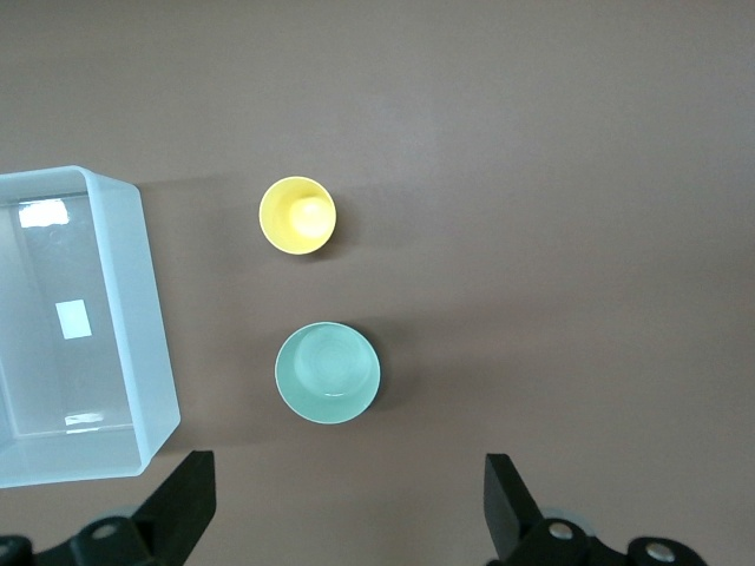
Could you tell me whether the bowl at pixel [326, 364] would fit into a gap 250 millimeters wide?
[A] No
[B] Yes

B

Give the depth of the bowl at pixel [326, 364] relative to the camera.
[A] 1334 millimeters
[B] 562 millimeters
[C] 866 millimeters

B

